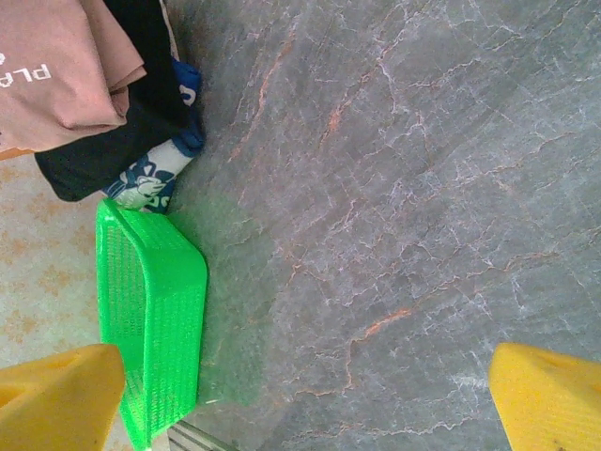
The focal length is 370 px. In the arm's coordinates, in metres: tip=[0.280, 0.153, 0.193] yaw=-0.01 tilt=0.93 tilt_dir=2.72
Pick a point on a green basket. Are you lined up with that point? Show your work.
Green basket: at (151, 270)
Where the gripper would land if lowered straight down: (550, 260)
Error right in the image ≈ -0.385 m
Error up in the image ≈ -0.069 m
Image right, in the arm's axes = (cos(yaw), sin(yaw)) = (cos(-0.01), sin(-0.01)) = (1.000, -0.010)
Image up, in the arm's axes = (-sin(yaw), cos(yaw)) = (0.010, 1.000)
Move = error right * image right + error up * image up = -0.385 * (1.000, -0.010) + (-0.069) * (0.010, 1.000) = (-0.386, -0.065) m
Target = tip + move = (0.280, 0.153) + (-0.386, -0.065) = (-0.106, 0.088) m
Length of the move = sqrt((-0.386)^2 + (-0.065)^2) = 0.391 m
Lined up (within 0.02 m)? 0.391 >= 0.02, so no
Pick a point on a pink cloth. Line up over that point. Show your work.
Pink cloth: at (69, 63)
Where the gripper would land if lowered straight down: (550, 260)
Error right in the image ≈ -0.312 m
Error up in the image ≈ 0.142 m
Image right, in the arm's axes = (cos(yaw), sin(yaw)) = (cos(-0.01), sin(-0.01)) = (1.000, -0.010)
Image up, in the arm's axes = (-sin(yaw), cos(yaw)) = (0.010, 1.000)
Move = error right * image right + error up * image up = -0.312 * (1.000, -0.010) + 0.142 * (0.010, 1.000) = (-0.311, 0.145) m
Target = tip + move = (0.280, 0.153) + (-0.311, 0.145) = (-0.031, 0.298) m
Length of the move = sqrt((-0.311)^2 + 0.145^2) = 0.343 m
Already lined up (within 0.02 m)? 0.343 >= 0.02, so no
